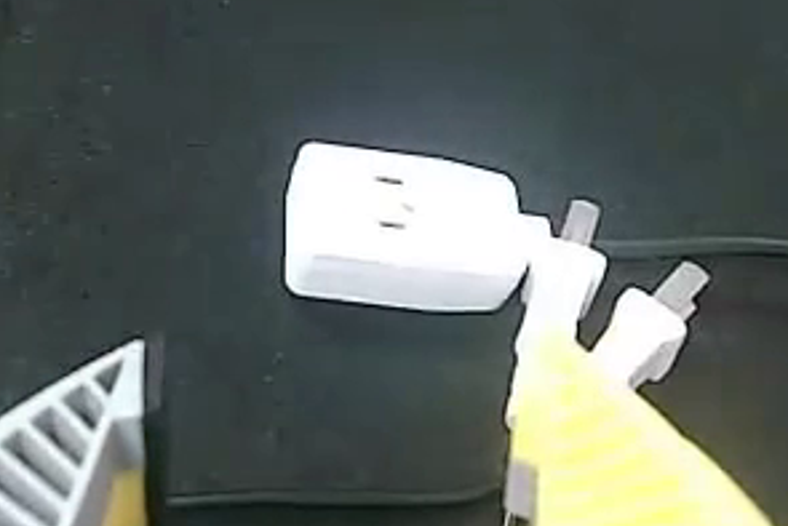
In this image, the depth of the socket at (x=402, y=233) is roughly 25 centimetres.
Side to side, the width of the socket at (x=402, y=233) is about 3 centimetres.
The true length of the socket at (x=402, y=233), not its pixel size, is 5 centimetres.
